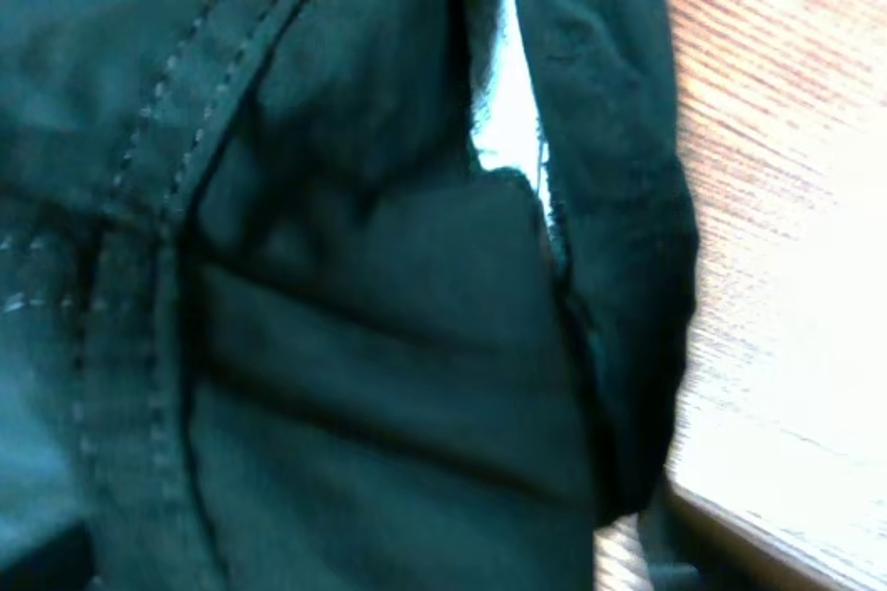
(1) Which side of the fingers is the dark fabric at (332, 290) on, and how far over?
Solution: 2.3 cm left
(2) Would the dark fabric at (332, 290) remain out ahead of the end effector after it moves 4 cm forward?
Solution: Yes
